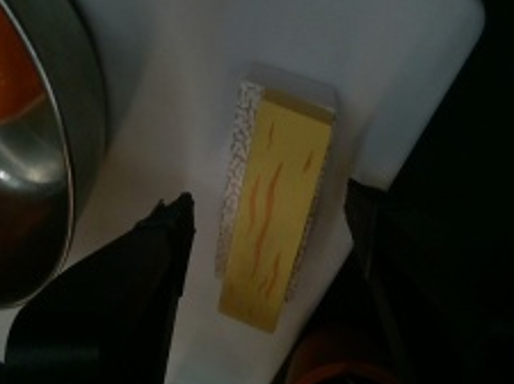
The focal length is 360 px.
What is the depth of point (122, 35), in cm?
15.9
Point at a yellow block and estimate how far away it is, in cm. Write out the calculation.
Position in the image: (291, 140)
Endpoints: (241, 203), (305, 219)
Size in pixels = √((305 - 241)² + (219 - 203)²) = 66 px
Physical size ≈ 2.5 cm
Depth = focal length · physical size / size in pixels = 360 · 2.5 / 66 = 13.6 cm
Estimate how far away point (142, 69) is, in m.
0.162
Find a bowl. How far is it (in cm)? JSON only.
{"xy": [33, 124], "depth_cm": 17.6}
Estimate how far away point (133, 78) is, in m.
0.164
